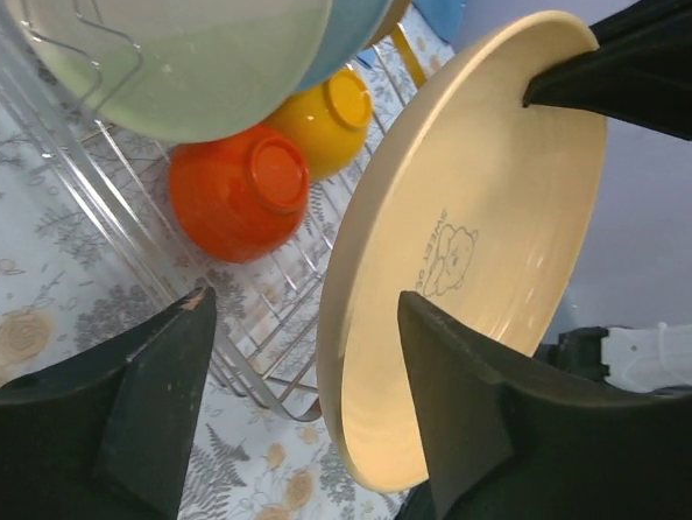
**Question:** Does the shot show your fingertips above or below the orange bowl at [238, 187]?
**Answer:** below

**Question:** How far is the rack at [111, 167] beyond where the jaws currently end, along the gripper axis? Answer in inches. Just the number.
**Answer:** 6.6

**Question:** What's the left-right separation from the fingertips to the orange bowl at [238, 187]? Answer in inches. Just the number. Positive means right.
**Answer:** -1.9

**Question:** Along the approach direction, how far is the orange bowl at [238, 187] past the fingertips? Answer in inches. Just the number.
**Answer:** 5.5

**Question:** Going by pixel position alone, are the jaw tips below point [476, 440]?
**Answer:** no

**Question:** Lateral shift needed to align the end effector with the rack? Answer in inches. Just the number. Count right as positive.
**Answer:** -5.6

